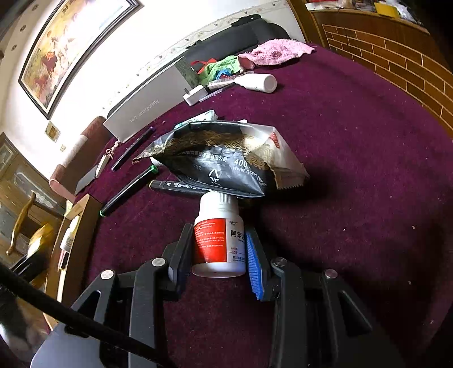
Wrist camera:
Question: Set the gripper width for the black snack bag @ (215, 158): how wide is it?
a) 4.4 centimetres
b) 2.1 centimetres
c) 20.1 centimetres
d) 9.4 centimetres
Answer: a

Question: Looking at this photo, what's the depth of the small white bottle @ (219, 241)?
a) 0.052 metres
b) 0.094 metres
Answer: b

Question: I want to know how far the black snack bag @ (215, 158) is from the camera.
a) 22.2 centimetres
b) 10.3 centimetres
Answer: b

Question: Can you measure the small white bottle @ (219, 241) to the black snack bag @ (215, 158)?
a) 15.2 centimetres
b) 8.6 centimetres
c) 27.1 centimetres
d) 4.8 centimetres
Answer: d

